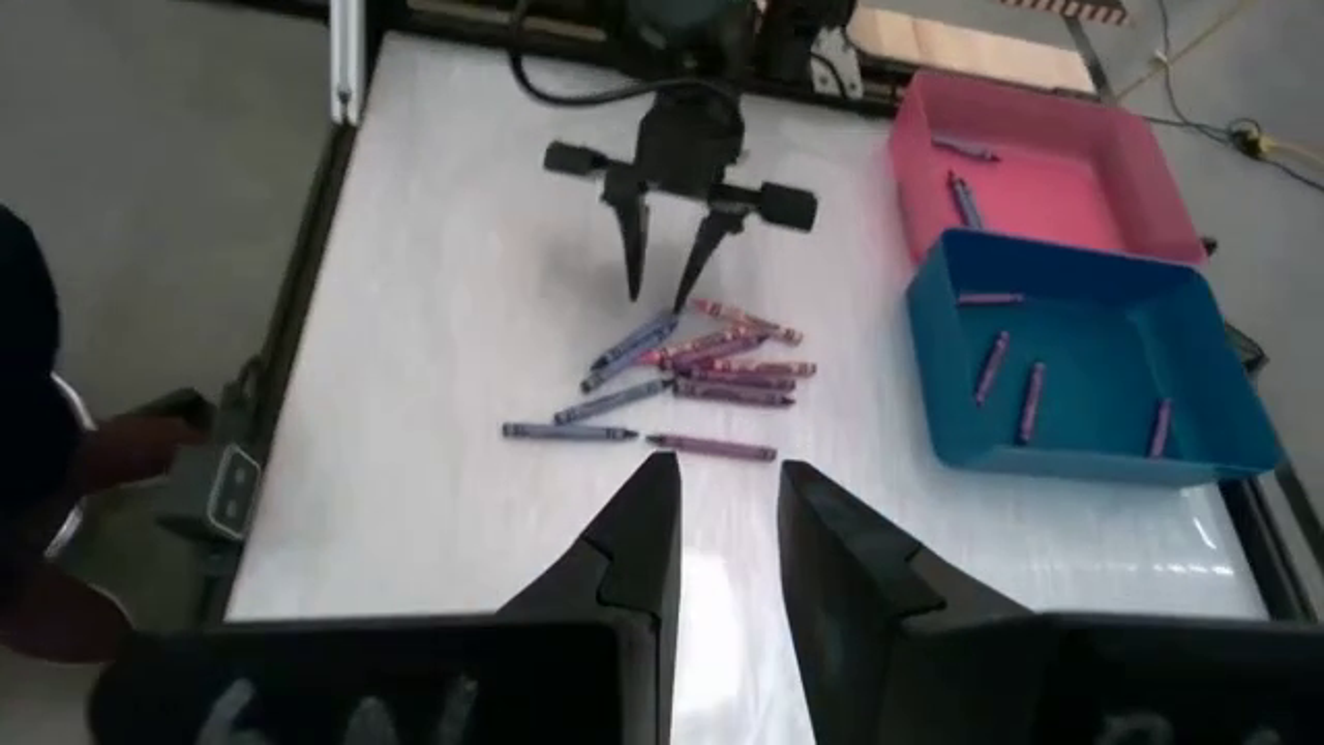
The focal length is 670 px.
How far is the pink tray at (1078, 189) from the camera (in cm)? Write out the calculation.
Actual size ≈ 26.6 cm
Edge pixels: (894, 166), (1167, 170)
Size in pixels = sqrt((1167 - 894)^2 + (170 - 166)^2) = 273 px
Distance from the camera = focal length * actual size / size in pixels = 670 * 26.6 / 273 = 65.3 cm
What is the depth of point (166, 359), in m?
1.264
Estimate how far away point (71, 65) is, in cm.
153.3
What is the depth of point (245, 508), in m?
0.360
